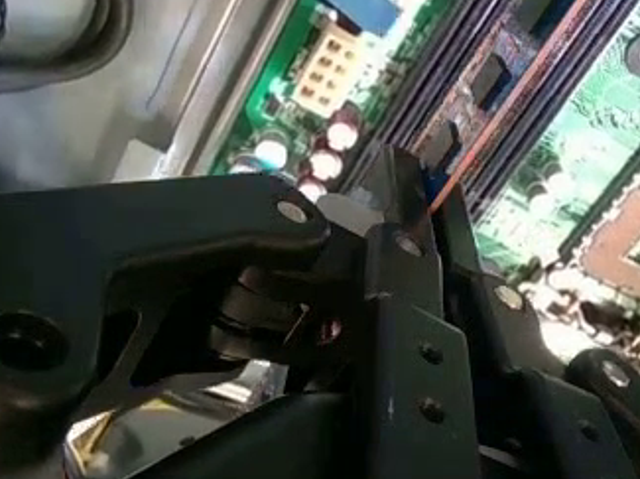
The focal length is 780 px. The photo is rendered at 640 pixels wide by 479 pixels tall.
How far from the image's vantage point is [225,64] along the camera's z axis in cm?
20.3

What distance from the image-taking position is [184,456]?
7.4 cm

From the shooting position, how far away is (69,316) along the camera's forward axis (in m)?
0.074

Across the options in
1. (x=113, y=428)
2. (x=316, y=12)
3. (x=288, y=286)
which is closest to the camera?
(x=288, y=286)

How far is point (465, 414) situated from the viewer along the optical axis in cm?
8.3

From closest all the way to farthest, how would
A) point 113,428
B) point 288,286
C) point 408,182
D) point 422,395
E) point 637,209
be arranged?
point 422,395 → point 288,286 → point 408,182 → point 637,209 → point 113,428

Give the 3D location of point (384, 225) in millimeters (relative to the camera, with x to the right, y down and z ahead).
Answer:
(11, -2, 125)

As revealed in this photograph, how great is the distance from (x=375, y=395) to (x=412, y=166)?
7.7cm

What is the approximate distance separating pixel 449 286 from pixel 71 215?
6.1 cm

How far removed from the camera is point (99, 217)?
3.53 inches

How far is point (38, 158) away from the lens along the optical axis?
0.732 feet

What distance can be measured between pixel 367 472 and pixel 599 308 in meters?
0.171

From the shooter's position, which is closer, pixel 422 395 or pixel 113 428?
pixel 422 395

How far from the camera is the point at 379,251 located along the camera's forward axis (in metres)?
0.117

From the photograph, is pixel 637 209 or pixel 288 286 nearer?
pixel 288 286

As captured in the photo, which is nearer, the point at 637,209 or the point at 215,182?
the point at 215,182

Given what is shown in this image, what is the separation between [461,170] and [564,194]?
7.1 cm

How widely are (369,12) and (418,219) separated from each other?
5.2cm

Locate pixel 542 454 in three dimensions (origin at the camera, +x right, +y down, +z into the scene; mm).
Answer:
(25, 24, 86)

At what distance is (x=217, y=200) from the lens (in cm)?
10.5

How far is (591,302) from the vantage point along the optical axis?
0.222 m

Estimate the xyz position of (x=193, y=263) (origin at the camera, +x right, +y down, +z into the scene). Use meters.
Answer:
(-0.015, 0.003, 0.095)
